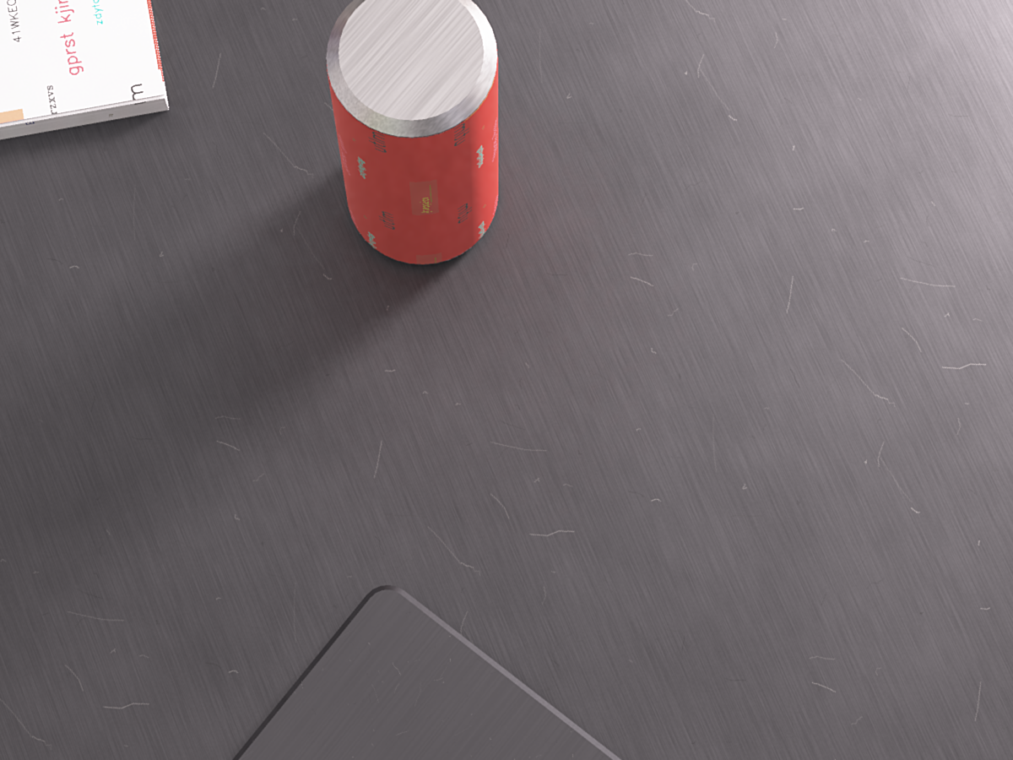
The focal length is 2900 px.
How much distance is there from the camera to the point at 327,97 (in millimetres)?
1035

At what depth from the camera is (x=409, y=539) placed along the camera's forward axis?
99.1 cm

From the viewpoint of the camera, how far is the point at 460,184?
0.946 m

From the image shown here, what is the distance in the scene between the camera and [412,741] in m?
0.960

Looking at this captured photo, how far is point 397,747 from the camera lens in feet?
3.147

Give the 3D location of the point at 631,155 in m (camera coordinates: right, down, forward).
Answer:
(0.044, -0.080, 1.029)

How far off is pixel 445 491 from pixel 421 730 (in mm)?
85

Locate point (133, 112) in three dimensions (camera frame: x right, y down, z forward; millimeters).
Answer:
(-132, -95, 1030)

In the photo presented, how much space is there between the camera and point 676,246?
1.020m

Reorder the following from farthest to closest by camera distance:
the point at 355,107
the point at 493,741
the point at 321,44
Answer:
the point at 321,44
the point at 493,741
the point at 355,107

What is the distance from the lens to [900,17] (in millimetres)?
1043

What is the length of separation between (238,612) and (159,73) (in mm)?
194

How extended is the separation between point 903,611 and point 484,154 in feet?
0.697

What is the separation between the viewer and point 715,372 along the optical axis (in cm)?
100.7

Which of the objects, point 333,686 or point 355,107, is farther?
point 333,686

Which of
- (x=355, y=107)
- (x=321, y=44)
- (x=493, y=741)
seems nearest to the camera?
(x=355, y=107)

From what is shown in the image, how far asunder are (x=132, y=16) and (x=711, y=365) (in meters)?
0.240

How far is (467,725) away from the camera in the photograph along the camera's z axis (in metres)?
0.961

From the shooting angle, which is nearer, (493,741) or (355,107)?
(355,107)

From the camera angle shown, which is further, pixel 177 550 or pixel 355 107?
pixel 177 550

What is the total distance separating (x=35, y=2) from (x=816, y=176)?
11.20 inches

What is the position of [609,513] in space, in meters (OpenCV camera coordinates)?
(0.035, 0.046, 0.993)

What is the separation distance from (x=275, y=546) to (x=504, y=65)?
0.633 feet
